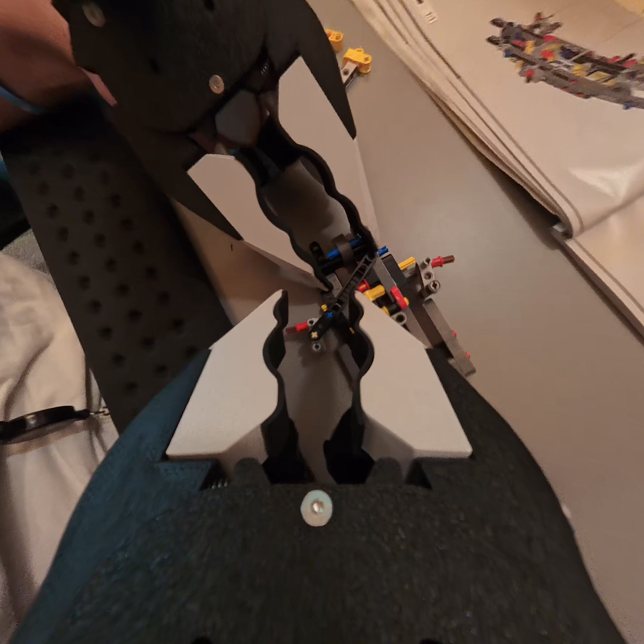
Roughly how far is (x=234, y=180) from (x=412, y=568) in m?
0.154

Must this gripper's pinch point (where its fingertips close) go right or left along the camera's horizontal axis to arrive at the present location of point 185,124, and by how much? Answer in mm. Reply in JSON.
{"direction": "left", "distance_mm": 58}

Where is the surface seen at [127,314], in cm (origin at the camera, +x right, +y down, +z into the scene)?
(-13.3, -0.5, 18.6)

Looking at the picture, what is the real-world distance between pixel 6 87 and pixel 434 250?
0.986 ft

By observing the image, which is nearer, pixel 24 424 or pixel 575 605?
pixel 575 605

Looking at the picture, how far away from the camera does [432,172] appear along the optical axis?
0.202 meters

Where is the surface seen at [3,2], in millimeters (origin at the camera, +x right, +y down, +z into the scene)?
(-163, -163, 138)

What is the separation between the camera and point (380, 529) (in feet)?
0.154

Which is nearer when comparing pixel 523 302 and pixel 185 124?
pixel 185 124

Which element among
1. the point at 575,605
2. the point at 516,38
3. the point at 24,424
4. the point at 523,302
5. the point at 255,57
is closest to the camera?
the point at 575,605

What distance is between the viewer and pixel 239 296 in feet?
0.664

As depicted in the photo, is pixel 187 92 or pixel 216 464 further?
pixel 187 92

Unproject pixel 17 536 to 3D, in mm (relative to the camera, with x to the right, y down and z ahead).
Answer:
(-166, 117, 147)

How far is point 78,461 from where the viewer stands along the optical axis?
0.176 m

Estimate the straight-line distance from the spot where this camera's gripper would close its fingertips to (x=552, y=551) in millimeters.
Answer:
126

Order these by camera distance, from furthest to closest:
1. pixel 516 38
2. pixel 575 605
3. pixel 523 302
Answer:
pixel 516 38, pixel 523 302, pixel 575 605

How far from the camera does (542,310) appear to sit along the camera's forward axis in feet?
0.597

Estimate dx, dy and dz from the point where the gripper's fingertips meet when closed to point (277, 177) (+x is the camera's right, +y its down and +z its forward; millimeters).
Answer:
(-34, -98, 60)

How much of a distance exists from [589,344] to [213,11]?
0.865ft

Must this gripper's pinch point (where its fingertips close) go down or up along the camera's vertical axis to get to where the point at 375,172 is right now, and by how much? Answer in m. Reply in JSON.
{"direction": "up", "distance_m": 0.099}

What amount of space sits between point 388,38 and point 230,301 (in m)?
0.246

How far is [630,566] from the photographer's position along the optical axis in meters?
0.159

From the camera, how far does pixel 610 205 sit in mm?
171

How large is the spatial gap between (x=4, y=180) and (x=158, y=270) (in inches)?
8.81

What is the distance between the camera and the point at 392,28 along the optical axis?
218 millimetres

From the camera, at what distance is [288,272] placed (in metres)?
0.201

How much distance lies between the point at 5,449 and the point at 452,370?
24.6 centimetres
